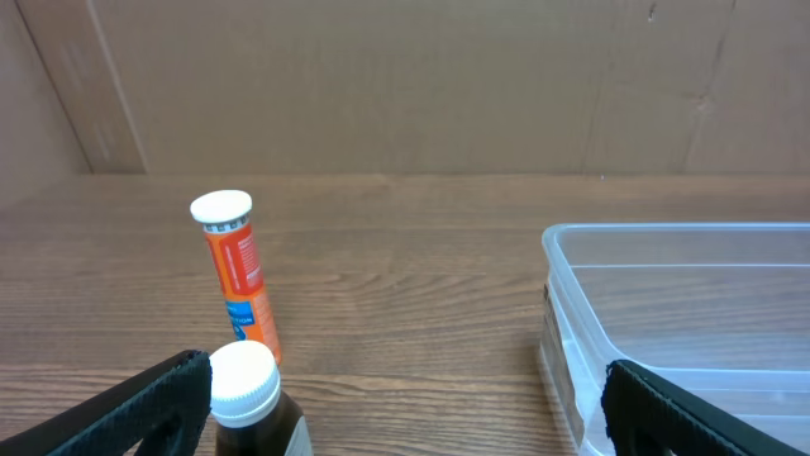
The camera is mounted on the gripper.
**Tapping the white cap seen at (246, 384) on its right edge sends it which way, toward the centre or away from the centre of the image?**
away from the centre

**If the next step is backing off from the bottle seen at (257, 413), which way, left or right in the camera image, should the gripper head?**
right

